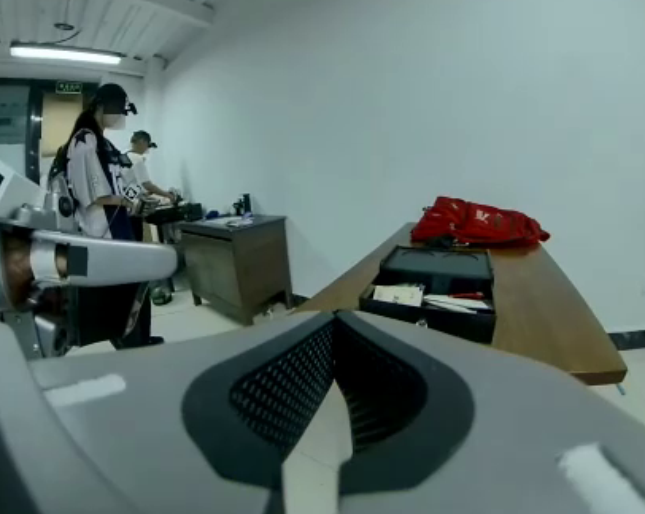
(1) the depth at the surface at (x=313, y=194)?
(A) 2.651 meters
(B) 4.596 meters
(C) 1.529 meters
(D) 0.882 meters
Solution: C
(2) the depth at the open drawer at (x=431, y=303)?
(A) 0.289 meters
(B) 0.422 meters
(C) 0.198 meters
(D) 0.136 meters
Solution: B
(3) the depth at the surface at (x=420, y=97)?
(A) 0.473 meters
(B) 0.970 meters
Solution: B
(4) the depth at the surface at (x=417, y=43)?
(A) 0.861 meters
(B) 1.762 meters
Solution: A
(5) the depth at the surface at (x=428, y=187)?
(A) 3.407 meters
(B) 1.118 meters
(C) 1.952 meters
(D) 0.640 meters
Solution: B
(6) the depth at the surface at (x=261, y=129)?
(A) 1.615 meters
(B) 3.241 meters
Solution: A
